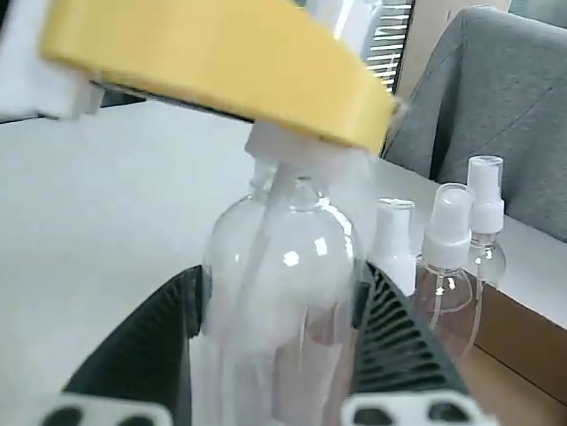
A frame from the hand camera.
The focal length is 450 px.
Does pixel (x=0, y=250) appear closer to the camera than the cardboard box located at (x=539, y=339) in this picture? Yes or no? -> No.
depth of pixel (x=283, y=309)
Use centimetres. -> 11.9 centimetres.
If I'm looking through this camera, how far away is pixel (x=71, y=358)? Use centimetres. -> 29.2 centimetres.
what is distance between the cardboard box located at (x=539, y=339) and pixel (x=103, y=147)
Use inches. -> 19.4 inches.
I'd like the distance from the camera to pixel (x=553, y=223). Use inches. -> 18.2 inches.
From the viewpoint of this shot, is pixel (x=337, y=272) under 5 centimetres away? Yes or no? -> No.
